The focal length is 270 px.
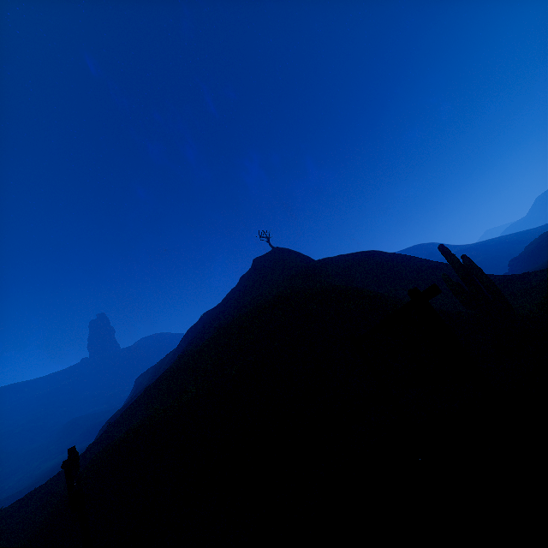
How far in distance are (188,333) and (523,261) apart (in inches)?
3069

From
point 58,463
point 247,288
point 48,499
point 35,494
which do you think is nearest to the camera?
point 48,499

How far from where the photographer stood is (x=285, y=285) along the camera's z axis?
2405 centimetres

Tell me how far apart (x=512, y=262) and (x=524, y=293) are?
223 ft

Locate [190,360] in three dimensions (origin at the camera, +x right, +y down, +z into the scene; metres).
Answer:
(-5.60, 5.83, 18.38)

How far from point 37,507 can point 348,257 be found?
33.5 metres

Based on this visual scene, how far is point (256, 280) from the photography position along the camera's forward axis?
130 feet

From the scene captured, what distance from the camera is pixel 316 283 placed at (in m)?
20.5

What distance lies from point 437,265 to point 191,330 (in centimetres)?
4112

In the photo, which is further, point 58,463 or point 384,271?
point 58,463

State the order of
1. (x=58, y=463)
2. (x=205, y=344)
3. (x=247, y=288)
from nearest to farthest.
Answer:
(x=205, y=344)
(x=247, y=288)
(x=58, y=463)

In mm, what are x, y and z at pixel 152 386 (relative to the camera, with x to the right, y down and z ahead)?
(-9797, 9105, 22156)

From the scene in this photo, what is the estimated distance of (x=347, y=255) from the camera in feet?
108

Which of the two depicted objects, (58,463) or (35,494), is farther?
(58,463)

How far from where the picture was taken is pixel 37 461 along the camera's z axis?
74.1m

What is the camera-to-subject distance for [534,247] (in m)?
63.7

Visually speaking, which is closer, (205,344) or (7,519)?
(205,344)

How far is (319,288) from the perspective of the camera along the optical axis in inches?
594

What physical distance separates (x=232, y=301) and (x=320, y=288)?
26.8 m

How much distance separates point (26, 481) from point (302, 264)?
279 ft

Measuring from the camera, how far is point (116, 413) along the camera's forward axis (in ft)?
140

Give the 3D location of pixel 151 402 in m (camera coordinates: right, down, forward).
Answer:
(-8.97, 9.41, 20.00)

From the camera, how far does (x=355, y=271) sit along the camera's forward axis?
29.5 meters
